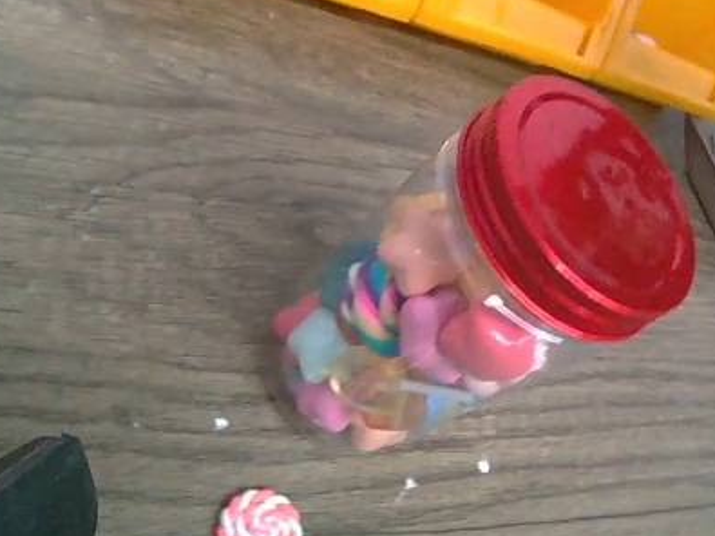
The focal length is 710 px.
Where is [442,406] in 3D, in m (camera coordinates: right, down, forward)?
(0.024, 0.038, 0.199)

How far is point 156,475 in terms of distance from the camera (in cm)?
20.8

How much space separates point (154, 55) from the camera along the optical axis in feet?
0.889

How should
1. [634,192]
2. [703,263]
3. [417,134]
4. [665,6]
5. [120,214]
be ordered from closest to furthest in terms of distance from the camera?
[634,192]
[120,214]
[417,134]
[703,263]
[665,6]

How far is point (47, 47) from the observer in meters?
0.249

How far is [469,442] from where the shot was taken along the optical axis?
0.265 metres

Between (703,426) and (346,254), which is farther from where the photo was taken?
(703,426)

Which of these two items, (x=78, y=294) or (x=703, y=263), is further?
(x=703, y=263)

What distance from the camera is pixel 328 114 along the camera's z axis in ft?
0.991

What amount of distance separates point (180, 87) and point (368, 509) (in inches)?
6.53

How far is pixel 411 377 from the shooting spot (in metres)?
0.191

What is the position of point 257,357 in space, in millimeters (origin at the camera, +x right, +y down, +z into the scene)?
(-32, 29, 239)

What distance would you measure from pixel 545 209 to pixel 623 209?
0.083 ft

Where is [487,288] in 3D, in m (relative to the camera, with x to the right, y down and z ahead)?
(0.029, 0.004, 0.155)

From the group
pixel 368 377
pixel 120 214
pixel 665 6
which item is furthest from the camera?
pixel 665 6

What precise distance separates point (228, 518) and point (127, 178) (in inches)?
4.49

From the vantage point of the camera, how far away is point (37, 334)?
0.685ft

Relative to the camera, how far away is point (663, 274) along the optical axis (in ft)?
0.504

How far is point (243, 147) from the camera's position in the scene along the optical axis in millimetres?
273

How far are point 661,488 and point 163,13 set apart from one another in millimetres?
288

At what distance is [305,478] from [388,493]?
1.19 inches

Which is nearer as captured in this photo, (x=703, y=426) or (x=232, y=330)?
(x=232, y=330)
